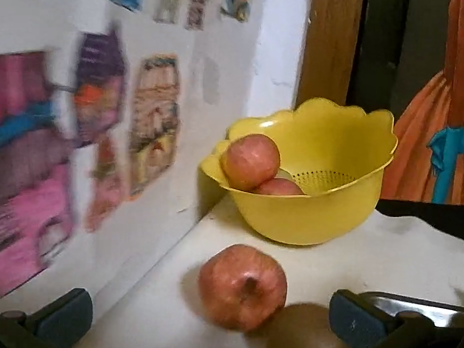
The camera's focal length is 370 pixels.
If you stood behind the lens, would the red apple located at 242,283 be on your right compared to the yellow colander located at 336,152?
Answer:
No
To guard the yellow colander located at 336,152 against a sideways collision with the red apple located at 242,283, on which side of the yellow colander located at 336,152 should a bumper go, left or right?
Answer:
Left
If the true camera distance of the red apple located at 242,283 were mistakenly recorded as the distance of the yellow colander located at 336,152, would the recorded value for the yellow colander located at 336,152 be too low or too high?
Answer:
Too low
